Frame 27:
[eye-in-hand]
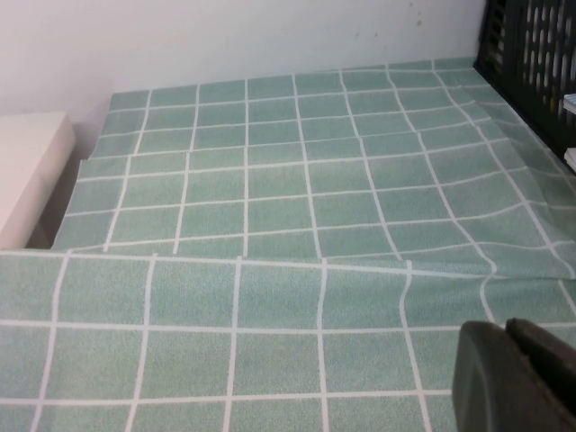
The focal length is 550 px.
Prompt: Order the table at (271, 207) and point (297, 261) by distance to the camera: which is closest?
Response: point (297, 261)

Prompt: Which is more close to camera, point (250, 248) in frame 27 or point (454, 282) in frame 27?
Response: point (454, 282) in frame 27

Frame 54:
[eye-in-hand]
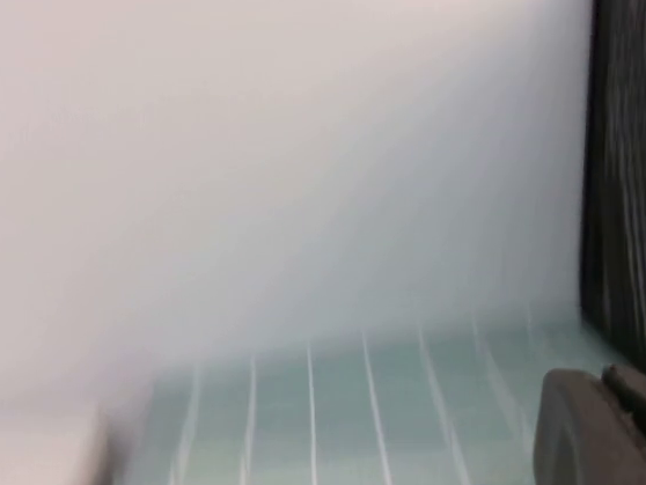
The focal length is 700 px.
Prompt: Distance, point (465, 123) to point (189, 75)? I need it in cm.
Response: 22.4

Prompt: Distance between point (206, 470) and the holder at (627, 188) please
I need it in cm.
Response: 35.8

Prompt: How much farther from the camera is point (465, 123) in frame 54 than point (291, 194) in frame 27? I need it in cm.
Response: 15.5

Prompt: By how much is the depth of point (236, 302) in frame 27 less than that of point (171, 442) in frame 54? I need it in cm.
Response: 19.9

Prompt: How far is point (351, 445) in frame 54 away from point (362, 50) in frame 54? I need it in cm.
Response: 29.3

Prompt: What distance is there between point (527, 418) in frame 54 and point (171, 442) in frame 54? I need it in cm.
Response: 25.0

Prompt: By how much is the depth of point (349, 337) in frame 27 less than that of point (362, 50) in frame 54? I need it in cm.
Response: 23.5

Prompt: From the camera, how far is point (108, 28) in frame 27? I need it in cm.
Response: 53.9

